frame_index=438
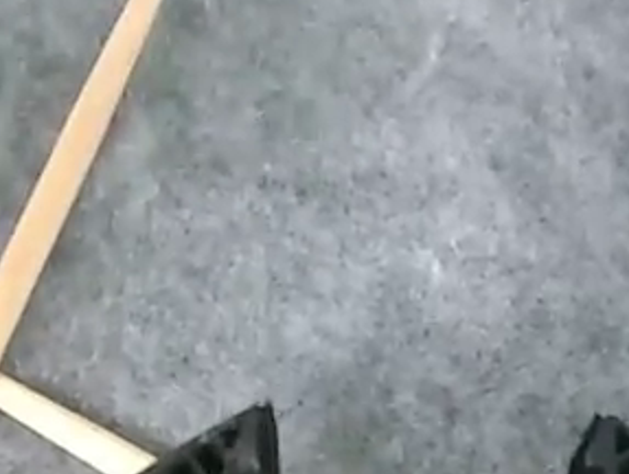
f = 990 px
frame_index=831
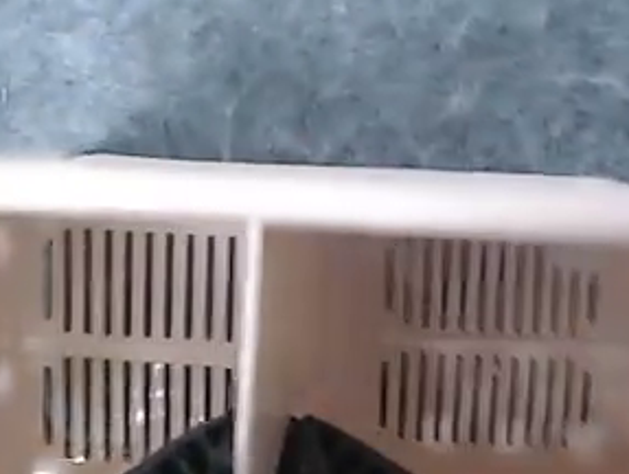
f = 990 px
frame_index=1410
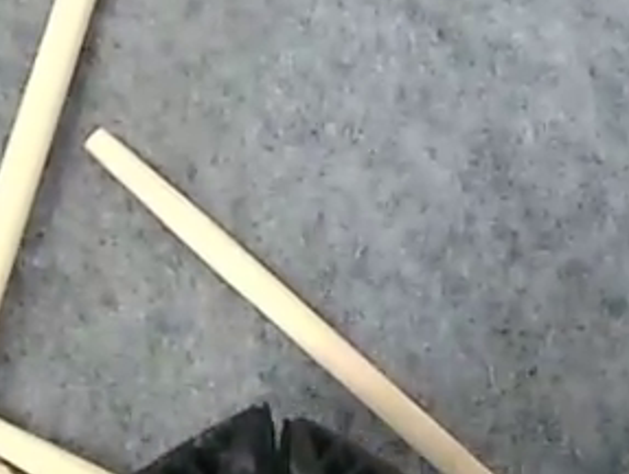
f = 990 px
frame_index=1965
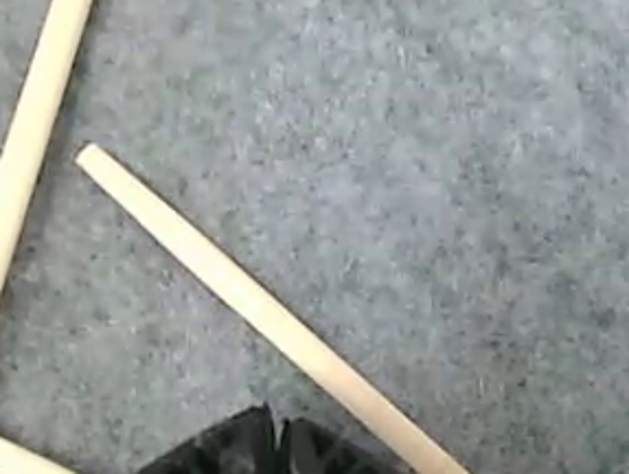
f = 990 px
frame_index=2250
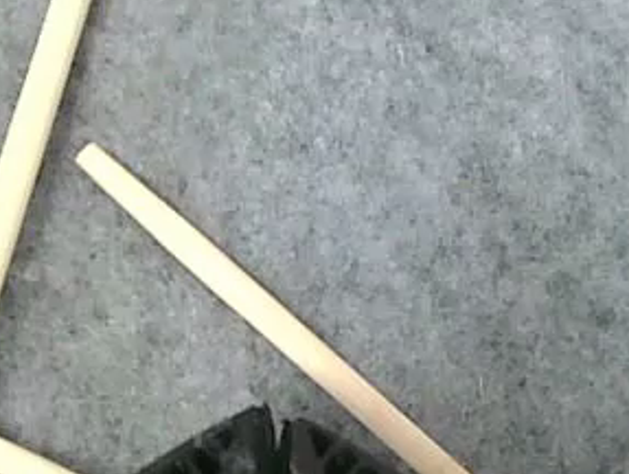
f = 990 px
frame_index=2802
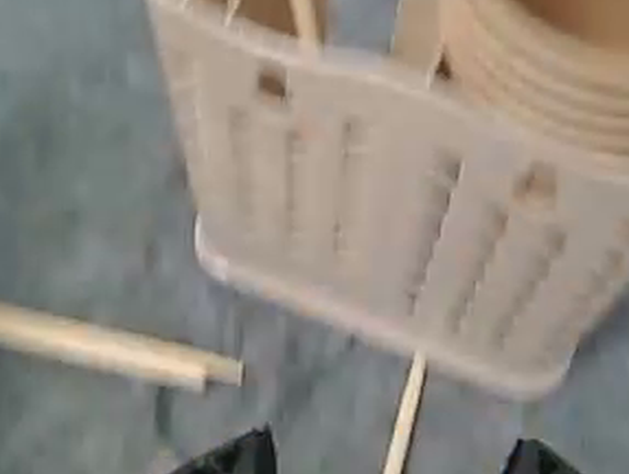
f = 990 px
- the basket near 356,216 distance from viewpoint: 27.8 centimetres.
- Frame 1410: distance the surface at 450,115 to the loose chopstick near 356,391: 5.4 centimetres.
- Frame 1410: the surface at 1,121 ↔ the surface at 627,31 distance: 11.9 centimetres.
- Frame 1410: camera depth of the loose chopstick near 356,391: 15.8 centimetres.
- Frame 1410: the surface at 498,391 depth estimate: 16.9 centimetres.
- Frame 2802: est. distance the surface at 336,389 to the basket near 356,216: 8.7 centimetres.
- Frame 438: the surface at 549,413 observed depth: 15.2 centimetres.
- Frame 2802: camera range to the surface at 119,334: 34.9 centimetres.
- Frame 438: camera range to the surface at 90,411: 14.7 centimetres.
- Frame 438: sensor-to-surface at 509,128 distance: 16.2 centimetres.
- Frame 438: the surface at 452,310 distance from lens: 15.5 centimetres.
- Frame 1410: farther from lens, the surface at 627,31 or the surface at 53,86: The surface at 627,31.
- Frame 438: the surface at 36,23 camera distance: 15.8 centimetres.
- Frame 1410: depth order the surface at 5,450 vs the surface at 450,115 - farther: The surface at 450,115.
